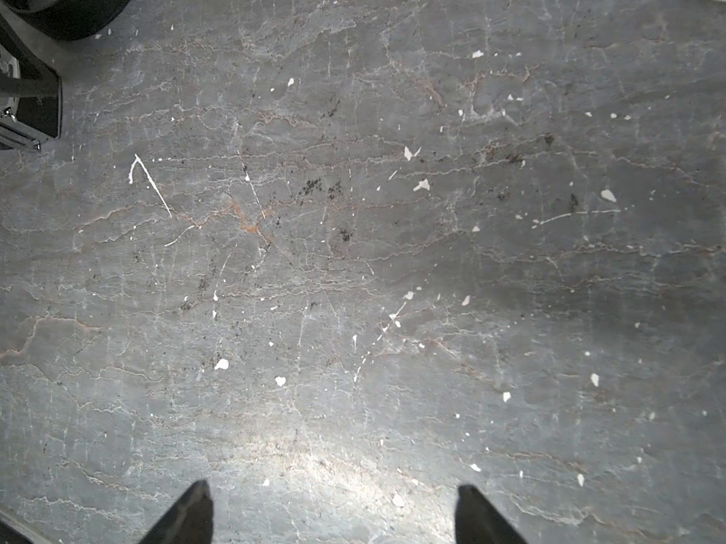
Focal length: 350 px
the strap at (x=75, y=17) L/R of the gripper:
left
fingers-to-strap at (x=75, y=17) vertical offset, tool frame:
up 160 millimetres
distance from camera to the strap at (x=75, y=17):
320 millimetres
